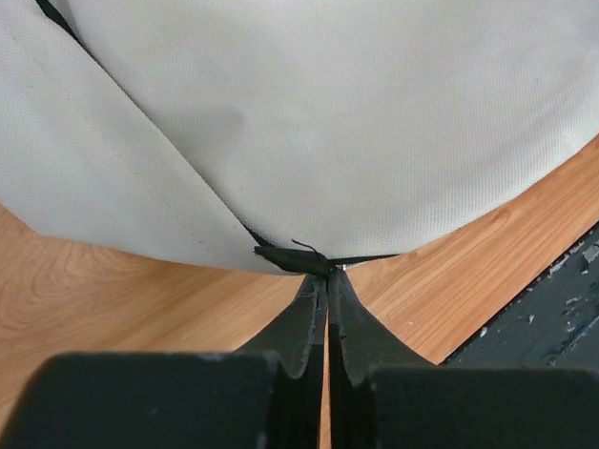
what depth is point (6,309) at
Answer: 6.8 in
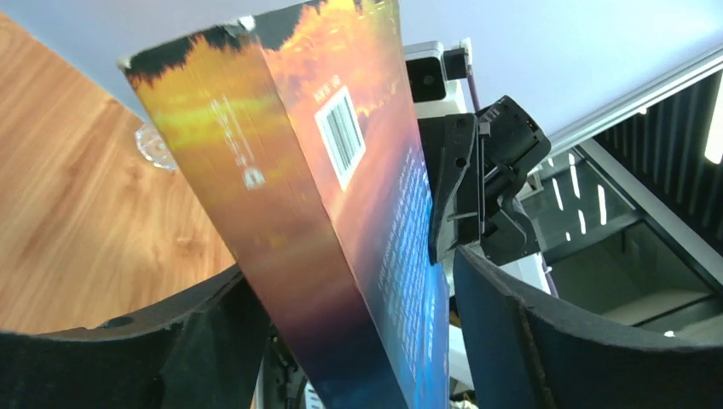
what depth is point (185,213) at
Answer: 18.6 in
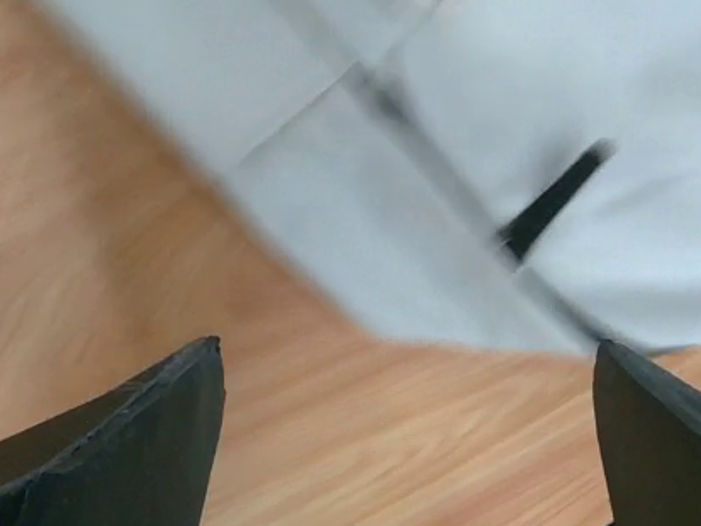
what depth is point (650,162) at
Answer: 10.4 in
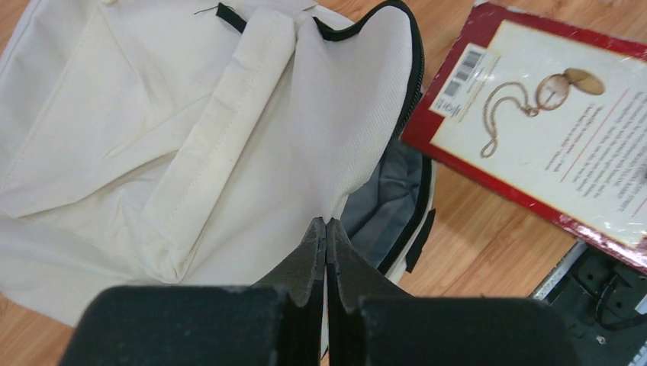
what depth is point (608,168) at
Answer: 8.6 in
